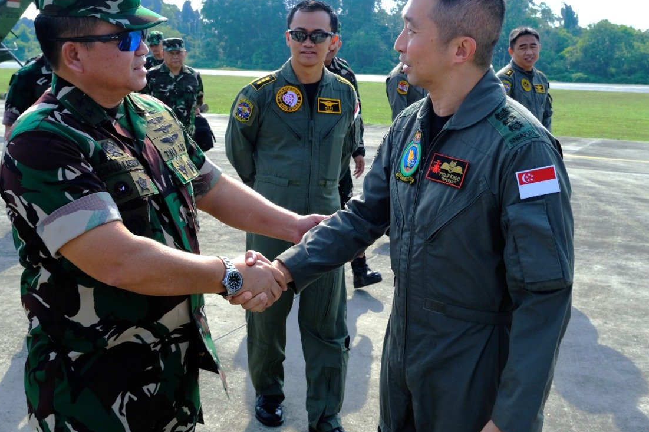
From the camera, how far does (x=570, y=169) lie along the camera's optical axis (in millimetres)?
12849

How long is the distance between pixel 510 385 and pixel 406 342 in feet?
1.27

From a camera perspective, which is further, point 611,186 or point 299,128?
point 611,186

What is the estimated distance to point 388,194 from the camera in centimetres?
267

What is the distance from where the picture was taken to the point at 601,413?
4221mm

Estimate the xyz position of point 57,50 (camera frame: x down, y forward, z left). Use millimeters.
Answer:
(-512, 2143, 828)

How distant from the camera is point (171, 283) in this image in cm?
210

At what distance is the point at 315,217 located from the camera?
3.10 metres

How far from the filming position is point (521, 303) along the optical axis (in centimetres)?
210

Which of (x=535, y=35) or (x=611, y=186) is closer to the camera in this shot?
(x=535, y=35)

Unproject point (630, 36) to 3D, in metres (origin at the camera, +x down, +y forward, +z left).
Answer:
(-16.69, 67.95, -28.23)

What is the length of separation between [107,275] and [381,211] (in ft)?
3.65

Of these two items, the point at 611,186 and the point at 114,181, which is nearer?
the point at 114,181

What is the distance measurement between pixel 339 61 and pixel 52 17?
5.50 metres

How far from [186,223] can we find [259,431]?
1805mm

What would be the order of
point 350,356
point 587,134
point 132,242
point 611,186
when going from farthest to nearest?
point 587,134, point 611,186, point 350,356, point 132,242

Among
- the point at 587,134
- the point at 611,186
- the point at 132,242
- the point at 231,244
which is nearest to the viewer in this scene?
the point at 132,242

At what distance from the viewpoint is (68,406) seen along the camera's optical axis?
2.13 meters

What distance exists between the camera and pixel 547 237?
2.00 metres

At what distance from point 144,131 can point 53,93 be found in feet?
1.07

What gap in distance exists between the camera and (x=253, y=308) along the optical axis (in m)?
2.47

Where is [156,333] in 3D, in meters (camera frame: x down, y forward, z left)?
(0.38, 2.27, 0.54)

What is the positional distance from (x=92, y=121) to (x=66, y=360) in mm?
740
